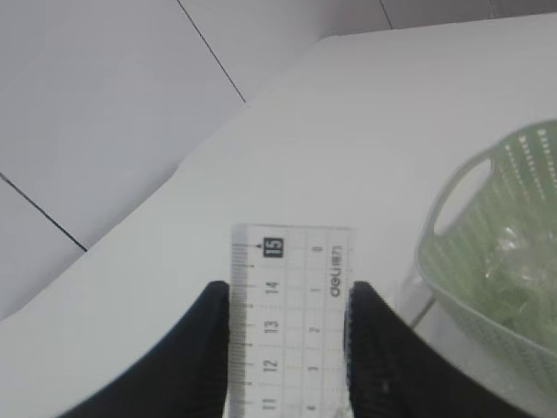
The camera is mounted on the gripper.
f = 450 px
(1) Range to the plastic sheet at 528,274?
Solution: Looks like 0.29 m.
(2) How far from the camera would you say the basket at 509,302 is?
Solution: About 0.30 m.
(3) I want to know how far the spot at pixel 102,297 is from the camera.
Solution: Its depth is about 0.63 m.
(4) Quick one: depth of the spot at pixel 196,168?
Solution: It's roughly 0.79 m from the lens.
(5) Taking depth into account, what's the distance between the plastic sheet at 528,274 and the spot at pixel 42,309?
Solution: My estimate is 0.67 m.
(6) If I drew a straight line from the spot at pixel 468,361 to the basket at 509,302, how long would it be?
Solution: About 0.05 m.
